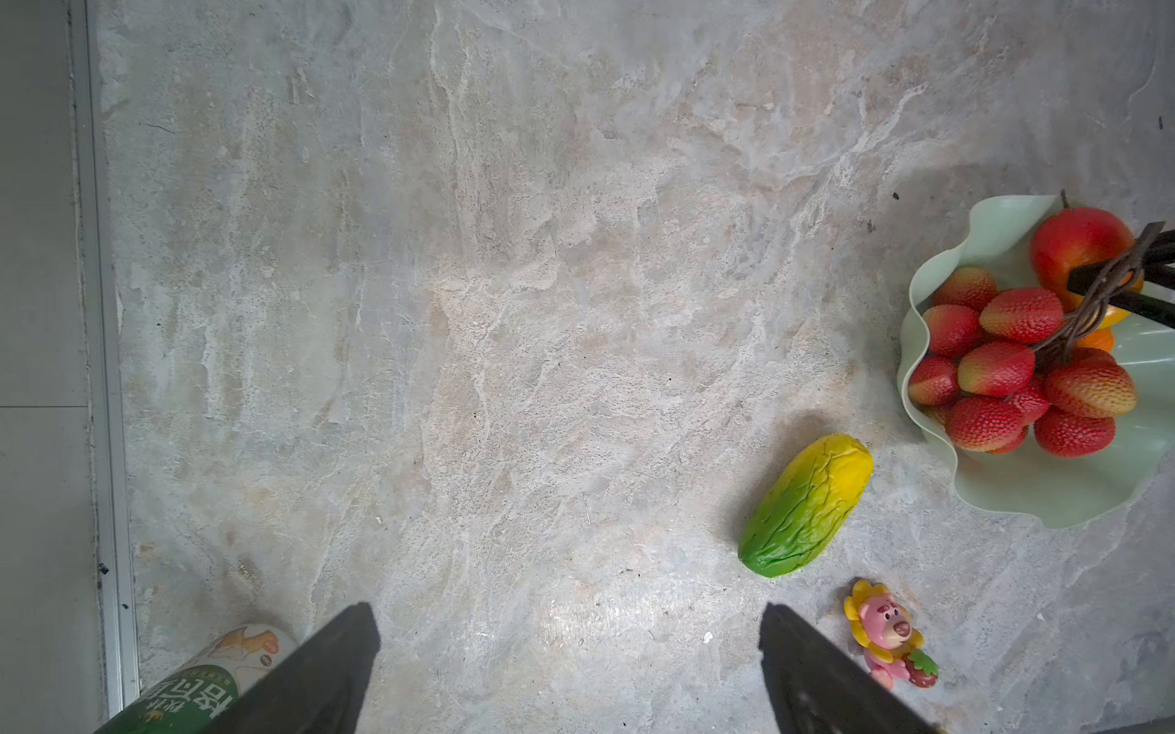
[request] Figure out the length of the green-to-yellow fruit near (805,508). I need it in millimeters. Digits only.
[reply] 117
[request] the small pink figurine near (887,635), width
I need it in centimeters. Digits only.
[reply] 3.9
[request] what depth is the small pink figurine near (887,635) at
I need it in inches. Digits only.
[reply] 12.7
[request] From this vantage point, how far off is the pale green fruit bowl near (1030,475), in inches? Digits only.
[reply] 12.7
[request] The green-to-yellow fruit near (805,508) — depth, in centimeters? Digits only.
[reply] 30.3
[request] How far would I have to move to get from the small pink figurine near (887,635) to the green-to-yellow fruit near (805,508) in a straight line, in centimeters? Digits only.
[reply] 12.5
